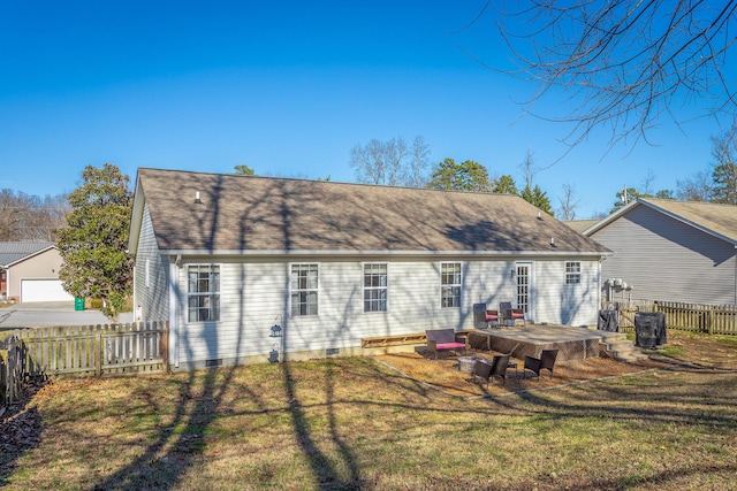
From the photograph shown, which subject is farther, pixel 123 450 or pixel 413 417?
pixel 413 417

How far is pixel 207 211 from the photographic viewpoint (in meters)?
14.9

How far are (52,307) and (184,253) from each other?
32.8 metres

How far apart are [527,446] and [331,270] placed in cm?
852

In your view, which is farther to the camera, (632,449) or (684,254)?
(684,254)

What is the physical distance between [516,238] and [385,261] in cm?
591

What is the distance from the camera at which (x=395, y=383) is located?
12047 millimetres

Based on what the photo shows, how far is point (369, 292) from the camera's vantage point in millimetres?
15406

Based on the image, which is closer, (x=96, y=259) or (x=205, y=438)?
(x=205, y=438)

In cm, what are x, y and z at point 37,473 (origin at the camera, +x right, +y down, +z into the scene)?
(-429, 296, 653)

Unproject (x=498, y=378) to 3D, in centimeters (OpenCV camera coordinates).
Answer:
(321, 331, 1248)

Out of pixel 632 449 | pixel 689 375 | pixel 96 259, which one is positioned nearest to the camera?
pixel 632 449

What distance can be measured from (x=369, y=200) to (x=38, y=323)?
71.4ft

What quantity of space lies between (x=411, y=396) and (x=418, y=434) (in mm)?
2736

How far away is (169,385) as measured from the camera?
38.1 ft

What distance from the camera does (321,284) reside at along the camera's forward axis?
14688 mm

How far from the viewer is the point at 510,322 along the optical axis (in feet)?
56.1

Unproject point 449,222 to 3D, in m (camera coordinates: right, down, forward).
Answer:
(3.02, -0.86, 18.70)

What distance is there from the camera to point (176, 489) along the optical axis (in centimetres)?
604

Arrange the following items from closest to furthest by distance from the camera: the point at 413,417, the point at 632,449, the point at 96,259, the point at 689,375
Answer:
the point at 632,449, the point at 413,417, the point at 689,375, the point at 96,259

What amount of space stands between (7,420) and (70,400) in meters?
1.56

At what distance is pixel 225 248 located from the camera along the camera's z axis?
13008mm

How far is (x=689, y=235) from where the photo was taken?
24.0m
